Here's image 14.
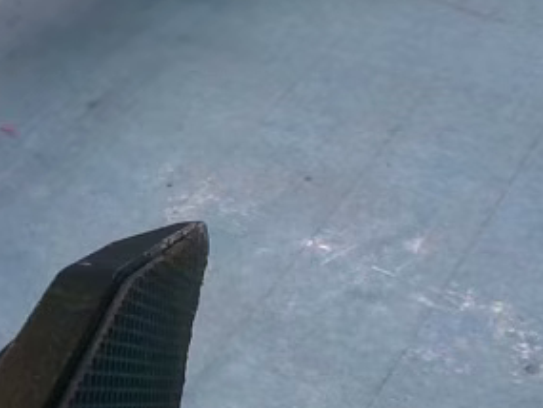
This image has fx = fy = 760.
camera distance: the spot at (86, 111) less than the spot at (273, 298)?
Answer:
No
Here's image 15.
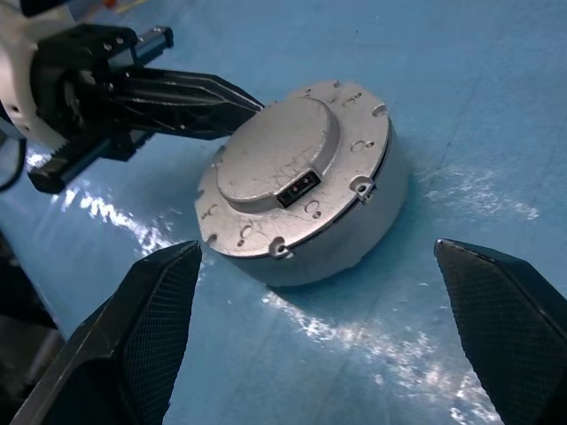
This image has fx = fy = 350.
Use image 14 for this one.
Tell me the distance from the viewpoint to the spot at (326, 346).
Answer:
16.0 cm
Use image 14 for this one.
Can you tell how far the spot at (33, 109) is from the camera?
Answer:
25.1 cm
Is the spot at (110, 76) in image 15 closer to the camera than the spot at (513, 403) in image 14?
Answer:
No
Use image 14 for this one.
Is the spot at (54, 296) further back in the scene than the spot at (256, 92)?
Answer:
No
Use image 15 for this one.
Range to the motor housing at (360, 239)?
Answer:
14.4 cm
